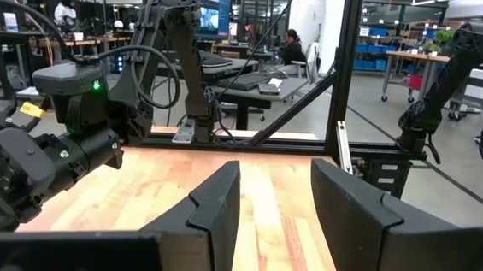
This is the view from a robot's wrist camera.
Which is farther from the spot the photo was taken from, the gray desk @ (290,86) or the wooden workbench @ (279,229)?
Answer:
When the gray desk @ (290,86) and the wooden workbench @ (279,229) are compared by camera distance, the farther is the gray desk.
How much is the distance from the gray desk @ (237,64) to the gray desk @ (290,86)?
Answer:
The real-world distance between the gray desk @ (237,64) and the gray desk @ (290,86) is approximately 310 mm.
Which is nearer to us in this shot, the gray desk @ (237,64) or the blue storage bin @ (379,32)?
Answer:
Of the gray desk @ (237,64) and the blue storage bin @ (379,32), nearest the camera position is the gray desk.
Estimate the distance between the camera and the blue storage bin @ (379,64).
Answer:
Relative to the camera, the blue storage bin @ (379,64) sits at a depth of 5602 mm.
